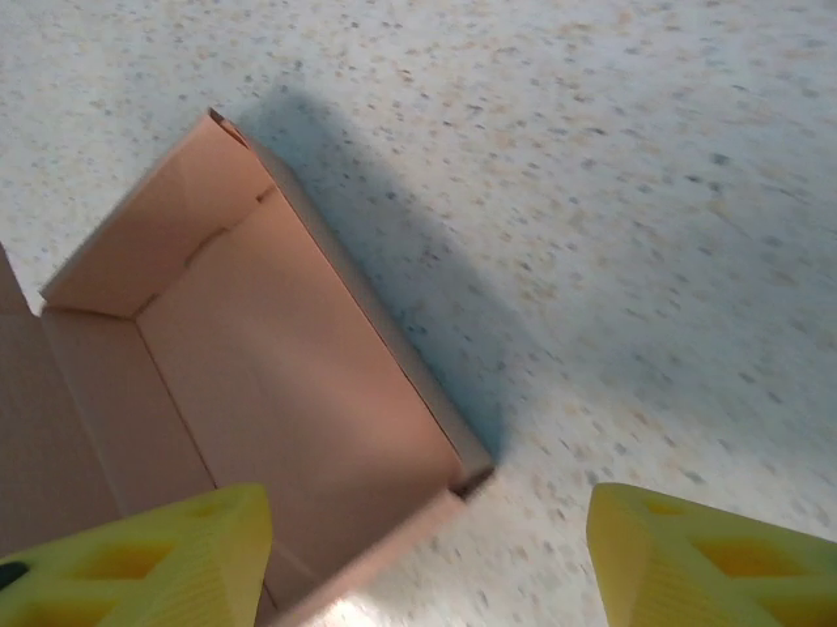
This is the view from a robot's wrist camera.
To be in line with the box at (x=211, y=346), the fingertips should slide 91mm to the left.
Looking down the gripper's axis, the fingertips are behind the box by 120mm.
